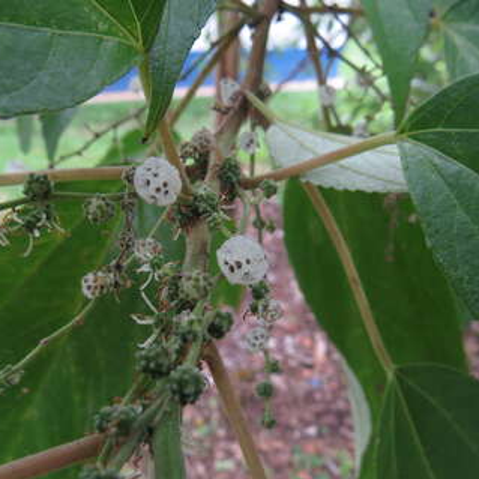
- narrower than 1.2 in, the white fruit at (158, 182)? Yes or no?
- yes
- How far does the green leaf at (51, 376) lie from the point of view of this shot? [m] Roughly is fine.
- 0.34 m
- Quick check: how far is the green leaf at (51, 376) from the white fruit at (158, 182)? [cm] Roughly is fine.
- 12 cm
